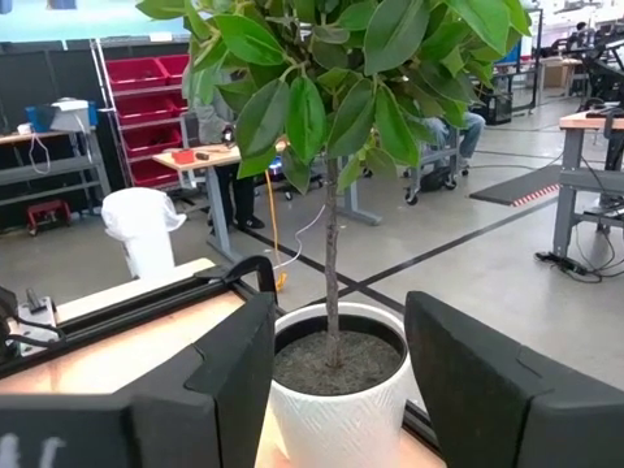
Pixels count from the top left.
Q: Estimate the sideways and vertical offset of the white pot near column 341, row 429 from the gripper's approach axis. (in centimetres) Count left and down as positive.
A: (-2.0, 18.1)
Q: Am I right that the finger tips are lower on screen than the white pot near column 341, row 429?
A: no
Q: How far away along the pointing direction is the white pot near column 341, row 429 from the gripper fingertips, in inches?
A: 5.4
